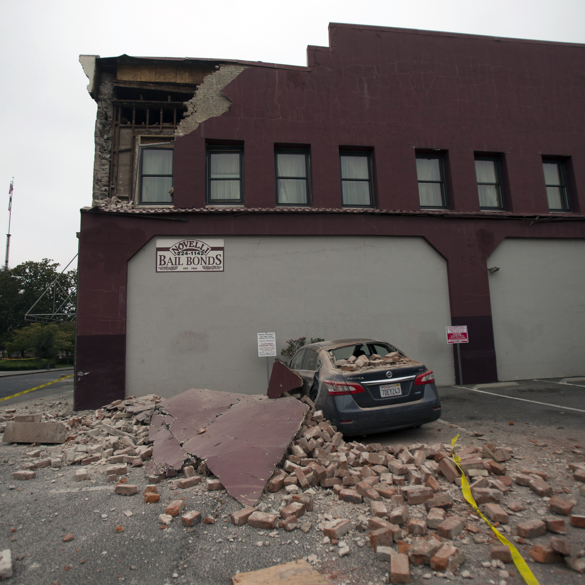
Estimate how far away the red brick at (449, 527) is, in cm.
313.9
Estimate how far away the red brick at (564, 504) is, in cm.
330.7
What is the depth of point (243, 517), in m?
3.480
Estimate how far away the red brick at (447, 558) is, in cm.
274.2
